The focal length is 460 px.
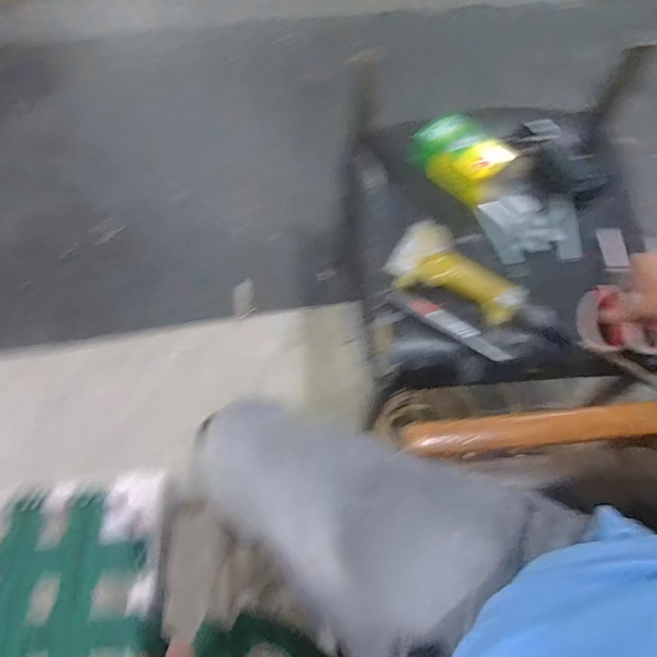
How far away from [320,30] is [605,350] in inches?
61.65

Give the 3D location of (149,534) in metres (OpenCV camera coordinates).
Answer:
(-0.212, 0.243, 0.541)

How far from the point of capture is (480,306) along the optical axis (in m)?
0.59

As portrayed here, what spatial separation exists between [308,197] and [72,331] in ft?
3.13

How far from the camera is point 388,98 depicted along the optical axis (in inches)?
60.55

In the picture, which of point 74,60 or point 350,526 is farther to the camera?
point 74,60

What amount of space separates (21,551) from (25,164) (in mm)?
1546

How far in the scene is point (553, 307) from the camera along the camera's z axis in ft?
1.94

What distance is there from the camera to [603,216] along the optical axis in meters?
0.68

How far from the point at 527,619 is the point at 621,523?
7.17 inches

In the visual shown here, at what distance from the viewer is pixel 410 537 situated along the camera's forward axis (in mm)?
398

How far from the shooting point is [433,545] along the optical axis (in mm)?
390

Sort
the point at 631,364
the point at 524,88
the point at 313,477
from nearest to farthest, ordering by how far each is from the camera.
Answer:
the point at 313,477, the point at 631,364, the point at 524,88

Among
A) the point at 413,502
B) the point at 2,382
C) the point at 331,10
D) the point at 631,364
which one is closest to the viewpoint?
the point at 413,502

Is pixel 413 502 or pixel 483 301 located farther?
pixel 483 301

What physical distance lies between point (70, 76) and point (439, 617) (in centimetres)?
201.8

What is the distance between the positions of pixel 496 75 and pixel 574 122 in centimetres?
92.6

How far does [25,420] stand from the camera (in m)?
1.11

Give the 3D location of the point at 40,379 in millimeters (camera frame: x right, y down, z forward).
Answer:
(-749, 132, 1192)

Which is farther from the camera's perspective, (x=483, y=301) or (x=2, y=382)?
(x=2, y=382)

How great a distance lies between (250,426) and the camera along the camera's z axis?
19.79 inches

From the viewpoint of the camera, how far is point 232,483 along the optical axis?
1.656ft

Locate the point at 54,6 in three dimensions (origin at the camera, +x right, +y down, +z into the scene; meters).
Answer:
(-0.935, -1.100, 1.563)
